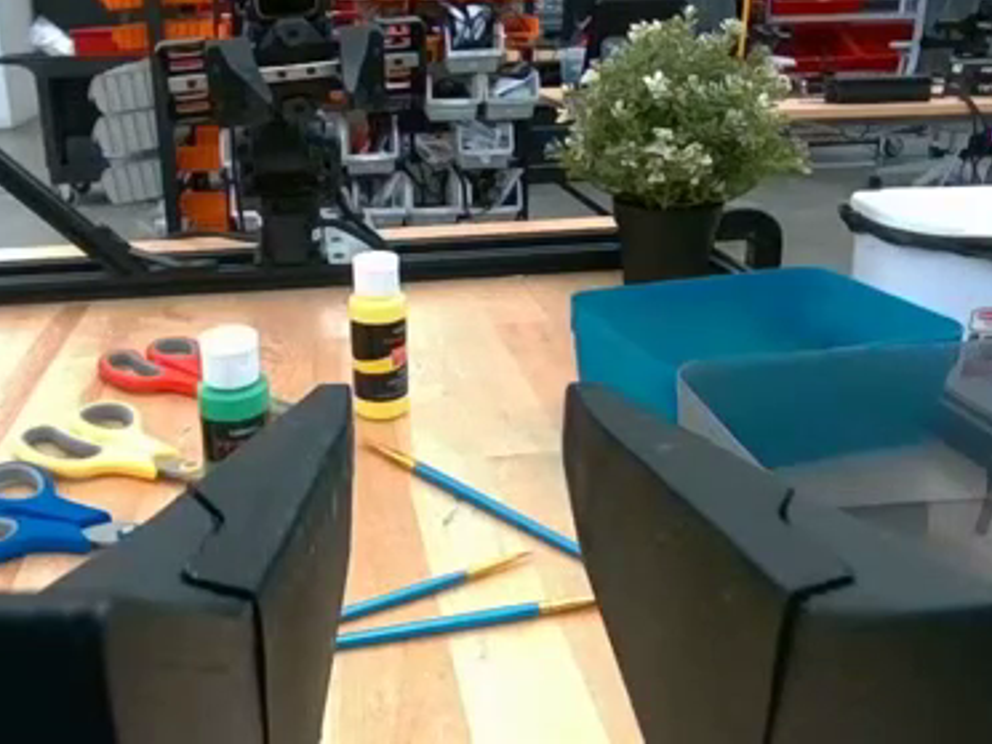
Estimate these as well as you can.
Panning a tight window horizontally from the yellow plastic-handled scissors toward the bottle near 377,308: is that a pan to the right or left? Format: JSON
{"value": "right"}

Which way, right or left, would I slide the gripper in a photo edit to move it away from the yellow plastic-handled scissors? Format: JSON
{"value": "right"}

If the cap near 228,342 were pushed sideways toward the image's middle, would it go right or left? Format: JSON
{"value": "right"}

In 'from the camera, the cap near 228,342 is on the ___ of the bottle near 377,308', which option is correct, left or right? Format: JSON
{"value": "left"}

If this image were a map with north pointing down, which of the yellow plastic-handled scissors or the bottle near 377,308 would lie further north? Format: JSON
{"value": "the yellow plastic-handled scissors"}

